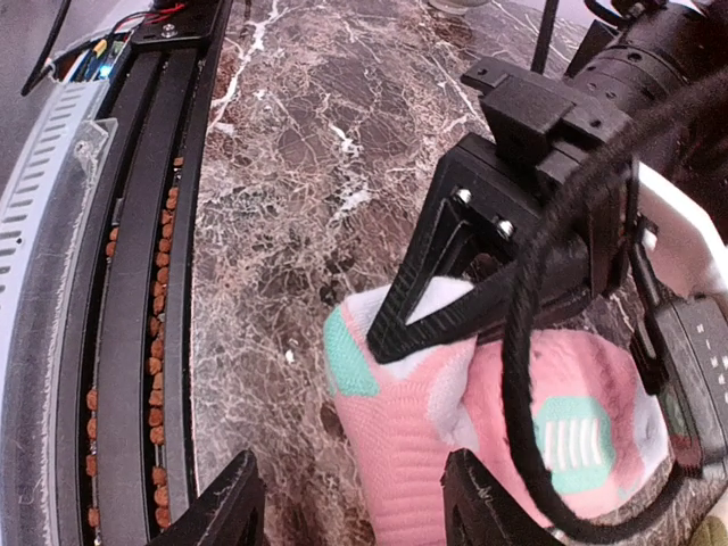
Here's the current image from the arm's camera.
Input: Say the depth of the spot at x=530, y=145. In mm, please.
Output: 101 mm
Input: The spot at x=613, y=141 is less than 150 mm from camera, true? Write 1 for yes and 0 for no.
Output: 1
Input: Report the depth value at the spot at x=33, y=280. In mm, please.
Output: 142 mm
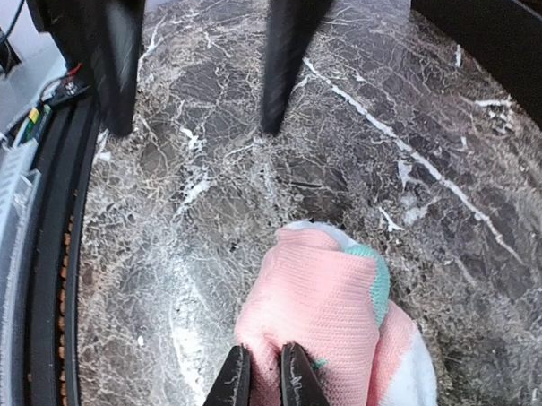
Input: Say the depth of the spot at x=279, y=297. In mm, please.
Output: 95 mm
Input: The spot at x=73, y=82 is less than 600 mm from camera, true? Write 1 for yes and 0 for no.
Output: 1
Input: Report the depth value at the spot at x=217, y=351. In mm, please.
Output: 126 mm
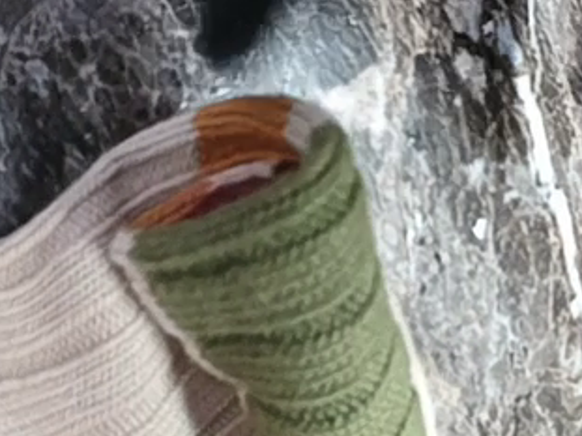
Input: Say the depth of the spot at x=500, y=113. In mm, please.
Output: 127 mm
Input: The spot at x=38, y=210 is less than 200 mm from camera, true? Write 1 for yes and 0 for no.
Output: 1
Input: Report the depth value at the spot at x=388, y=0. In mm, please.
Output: 112 mm
